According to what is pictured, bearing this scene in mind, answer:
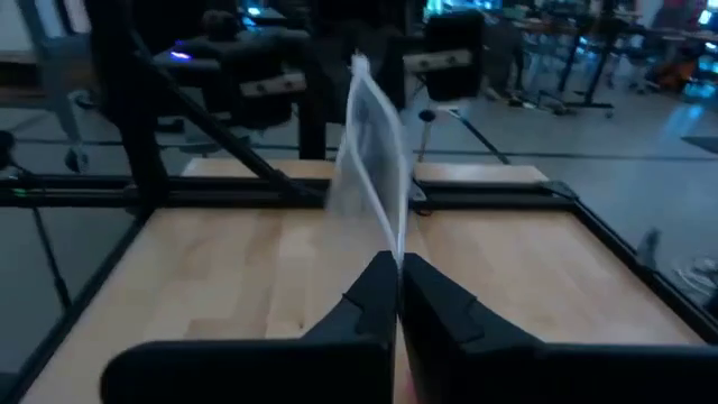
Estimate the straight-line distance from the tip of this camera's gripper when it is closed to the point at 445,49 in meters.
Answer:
0.209

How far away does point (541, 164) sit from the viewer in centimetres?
282.3

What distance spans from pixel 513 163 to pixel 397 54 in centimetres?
280.2

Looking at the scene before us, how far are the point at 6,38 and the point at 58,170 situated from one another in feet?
2.488

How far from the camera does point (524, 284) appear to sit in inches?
19.42

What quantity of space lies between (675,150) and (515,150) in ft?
5.329

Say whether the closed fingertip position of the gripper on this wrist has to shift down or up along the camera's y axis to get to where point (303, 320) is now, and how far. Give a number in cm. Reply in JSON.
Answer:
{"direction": "down", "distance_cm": 11.5}

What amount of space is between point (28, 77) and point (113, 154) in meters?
0.557

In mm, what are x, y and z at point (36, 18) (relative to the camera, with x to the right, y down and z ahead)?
(-1643, -932, 1814)

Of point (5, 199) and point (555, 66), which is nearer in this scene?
point (5, 199)

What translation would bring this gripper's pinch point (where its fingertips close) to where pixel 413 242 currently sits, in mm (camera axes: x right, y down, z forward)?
(67, 41, 444)

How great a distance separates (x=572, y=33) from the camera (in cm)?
389.1

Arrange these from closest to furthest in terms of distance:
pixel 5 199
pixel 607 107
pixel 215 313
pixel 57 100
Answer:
pixel 215 313 → pixel 5 199 → pixel 57 100 → pixel 607 107

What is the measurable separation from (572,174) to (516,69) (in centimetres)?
225.9

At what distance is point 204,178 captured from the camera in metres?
0.632

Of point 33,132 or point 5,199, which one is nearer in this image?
point 5,199

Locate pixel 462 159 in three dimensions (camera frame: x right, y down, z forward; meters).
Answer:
(0.767, -0.333, 2.772)

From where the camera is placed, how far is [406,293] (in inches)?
3.45

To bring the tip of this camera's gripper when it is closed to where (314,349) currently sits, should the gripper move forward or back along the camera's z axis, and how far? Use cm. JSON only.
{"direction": "back", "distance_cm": 7.4}

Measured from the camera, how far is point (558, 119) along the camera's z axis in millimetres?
3821

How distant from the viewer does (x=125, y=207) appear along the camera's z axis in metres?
0.571

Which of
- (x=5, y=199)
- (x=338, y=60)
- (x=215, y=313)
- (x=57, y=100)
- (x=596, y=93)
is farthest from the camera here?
(x=596, y=93)

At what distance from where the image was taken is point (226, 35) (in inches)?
43.92

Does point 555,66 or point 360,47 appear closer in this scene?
point 360,47

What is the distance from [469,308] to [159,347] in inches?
2.09

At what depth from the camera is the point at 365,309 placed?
69 mm

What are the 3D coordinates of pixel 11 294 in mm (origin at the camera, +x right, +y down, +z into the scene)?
(-407, 106, 417)
